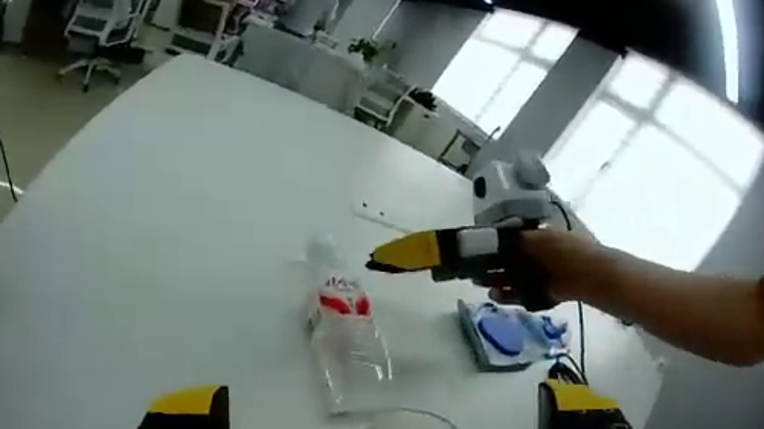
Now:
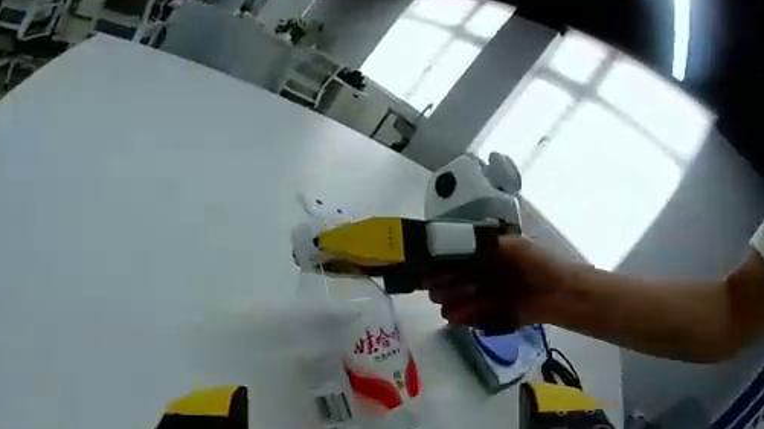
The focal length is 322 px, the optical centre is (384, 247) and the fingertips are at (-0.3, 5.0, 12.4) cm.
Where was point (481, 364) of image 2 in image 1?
[478, 346]
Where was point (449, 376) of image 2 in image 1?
[449, 358]
